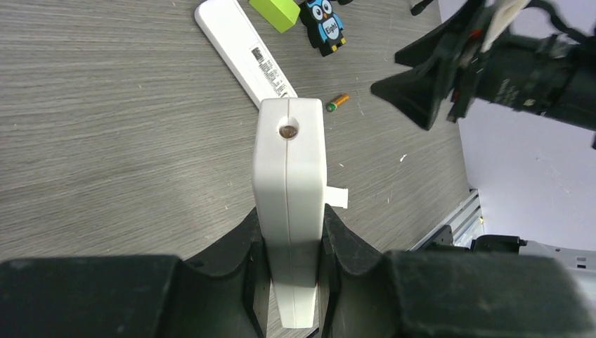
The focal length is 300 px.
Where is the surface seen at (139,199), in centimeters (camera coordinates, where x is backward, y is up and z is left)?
(-23.9, -2.4, 12.6)

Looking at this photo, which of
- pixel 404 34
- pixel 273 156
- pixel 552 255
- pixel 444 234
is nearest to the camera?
pixel 273 156

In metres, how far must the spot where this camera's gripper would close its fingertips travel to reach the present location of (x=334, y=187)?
0.253

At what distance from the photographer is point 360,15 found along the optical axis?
1.531 feet

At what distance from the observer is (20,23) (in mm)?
199

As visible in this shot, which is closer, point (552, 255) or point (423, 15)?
point (552, 255)

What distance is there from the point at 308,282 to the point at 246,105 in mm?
230

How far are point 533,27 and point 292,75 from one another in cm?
55.4

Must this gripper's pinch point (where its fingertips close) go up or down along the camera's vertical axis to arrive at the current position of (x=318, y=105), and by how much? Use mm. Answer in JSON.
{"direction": "up", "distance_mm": 38}

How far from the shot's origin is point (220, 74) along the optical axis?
0.296m

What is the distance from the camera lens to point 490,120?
26.77 inches

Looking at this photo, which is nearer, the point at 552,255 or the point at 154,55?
the point at 154,55

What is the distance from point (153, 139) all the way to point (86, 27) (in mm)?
93

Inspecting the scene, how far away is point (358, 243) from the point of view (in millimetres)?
90

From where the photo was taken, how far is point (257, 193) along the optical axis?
8.3 centimetres

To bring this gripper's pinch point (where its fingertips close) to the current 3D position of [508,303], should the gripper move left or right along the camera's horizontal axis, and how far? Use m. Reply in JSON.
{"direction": "right", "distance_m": 0.025}

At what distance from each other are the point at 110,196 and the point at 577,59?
36.2cm

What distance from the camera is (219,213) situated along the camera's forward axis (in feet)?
0.934

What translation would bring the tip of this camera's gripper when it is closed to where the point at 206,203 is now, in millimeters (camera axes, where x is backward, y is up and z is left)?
(-128, -13, 80)

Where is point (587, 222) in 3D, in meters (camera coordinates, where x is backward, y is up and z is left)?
(-0.614, -0.107, -0.590)

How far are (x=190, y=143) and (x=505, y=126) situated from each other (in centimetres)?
68.6

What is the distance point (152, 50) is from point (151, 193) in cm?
12.1

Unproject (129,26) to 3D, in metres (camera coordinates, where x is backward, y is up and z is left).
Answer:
(-0.243, 0.116, 0.136)

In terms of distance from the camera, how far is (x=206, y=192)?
0.913ft

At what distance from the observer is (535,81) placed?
23.2cm

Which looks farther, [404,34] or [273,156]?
[404,34]

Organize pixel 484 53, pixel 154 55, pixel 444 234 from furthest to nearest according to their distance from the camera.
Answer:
pixel 444 234 → pixel 154 55 → pixel 484 53
